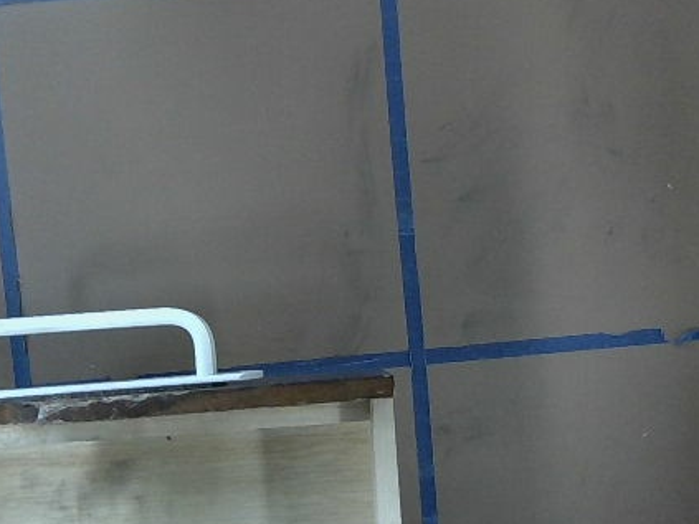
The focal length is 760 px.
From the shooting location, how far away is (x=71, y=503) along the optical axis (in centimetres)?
35.8

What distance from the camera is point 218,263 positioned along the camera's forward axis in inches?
18.51

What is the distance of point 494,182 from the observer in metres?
0.472

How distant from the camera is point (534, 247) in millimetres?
473

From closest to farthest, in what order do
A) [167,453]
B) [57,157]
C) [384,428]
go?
1. [384,428]
2. [167,453]
3. [57,157]

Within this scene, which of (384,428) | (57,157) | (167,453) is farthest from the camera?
(57,157)

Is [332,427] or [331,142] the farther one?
[331,142]

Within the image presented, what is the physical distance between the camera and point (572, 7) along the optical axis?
470 mm

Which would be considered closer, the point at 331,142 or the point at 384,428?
the point at 384,428

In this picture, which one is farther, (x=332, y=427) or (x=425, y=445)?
(x=425, y=445)

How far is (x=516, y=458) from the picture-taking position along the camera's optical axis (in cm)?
47.6

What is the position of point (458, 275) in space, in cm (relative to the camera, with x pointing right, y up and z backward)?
(6.7, -0.8, -47.3)

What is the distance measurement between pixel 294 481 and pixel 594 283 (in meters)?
0.230

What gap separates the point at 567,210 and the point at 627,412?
132 mm

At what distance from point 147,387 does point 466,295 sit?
0.224 m

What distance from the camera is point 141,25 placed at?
46.6cm

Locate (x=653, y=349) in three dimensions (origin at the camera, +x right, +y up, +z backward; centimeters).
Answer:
(19.0, -5.5, -47.6)

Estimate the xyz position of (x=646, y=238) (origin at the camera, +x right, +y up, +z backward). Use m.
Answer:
(0.184, 0.014, -0.474)

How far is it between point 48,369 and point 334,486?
215 mm

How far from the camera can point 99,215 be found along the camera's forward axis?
0.469 meters

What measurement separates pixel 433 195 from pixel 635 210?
0.125 m

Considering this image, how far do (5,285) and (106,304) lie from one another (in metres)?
0.063

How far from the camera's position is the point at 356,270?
1.547 ft
